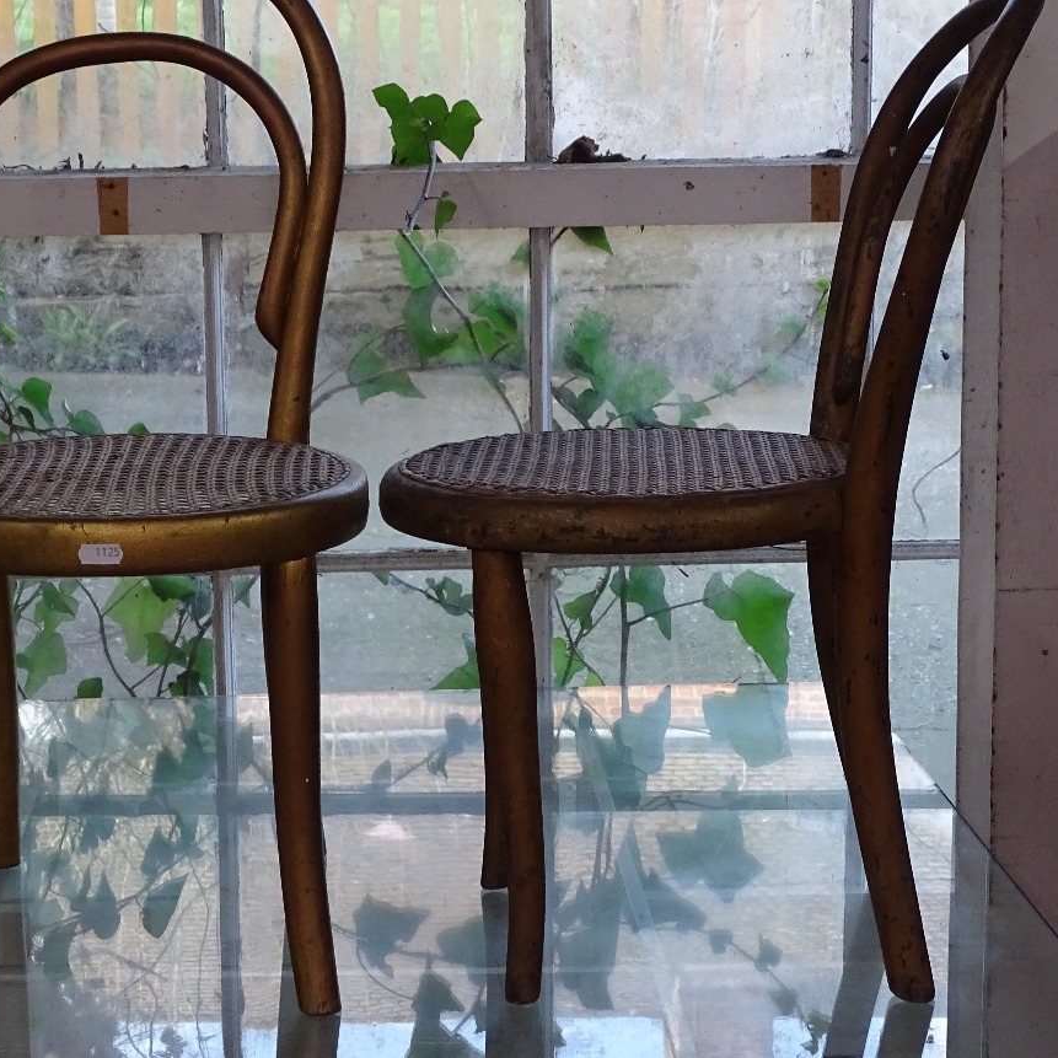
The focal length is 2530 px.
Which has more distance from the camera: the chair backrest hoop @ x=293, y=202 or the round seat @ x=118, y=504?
the chair backrest hoop

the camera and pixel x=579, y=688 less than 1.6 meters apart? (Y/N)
N

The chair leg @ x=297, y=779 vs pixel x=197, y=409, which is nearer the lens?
the chair leg @ x=297, y=779

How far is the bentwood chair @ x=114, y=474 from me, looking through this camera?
1.48 meters

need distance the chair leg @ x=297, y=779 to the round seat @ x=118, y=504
0.20 meters

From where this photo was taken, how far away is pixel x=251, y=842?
1.77 meters

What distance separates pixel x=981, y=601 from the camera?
1.76 meters

